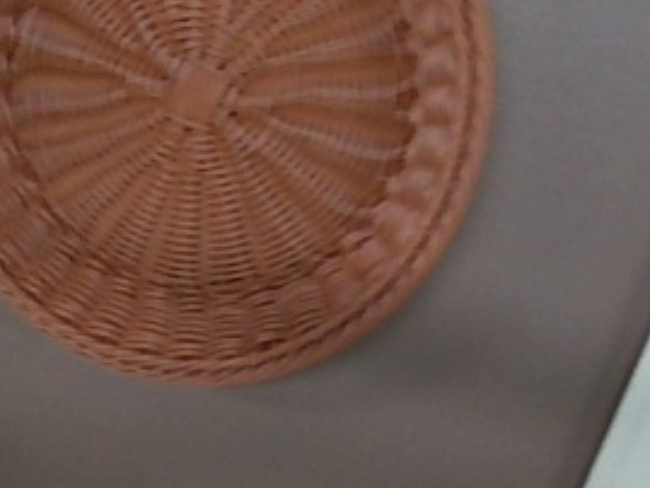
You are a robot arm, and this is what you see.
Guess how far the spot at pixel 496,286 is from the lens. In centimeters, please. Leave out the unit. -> 51.6
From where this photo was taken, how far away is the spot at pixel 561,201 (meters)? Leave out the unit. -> 0.507
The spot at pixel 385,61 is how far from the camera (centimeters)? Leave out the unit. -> 49.8
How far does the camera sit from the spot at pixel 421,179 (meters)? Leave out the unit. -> 0.486
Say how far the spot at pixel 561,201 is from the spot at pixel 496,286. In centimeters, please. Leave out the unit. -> 5.4
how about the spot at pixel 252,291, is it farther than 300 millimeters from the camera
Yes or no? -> Yes.
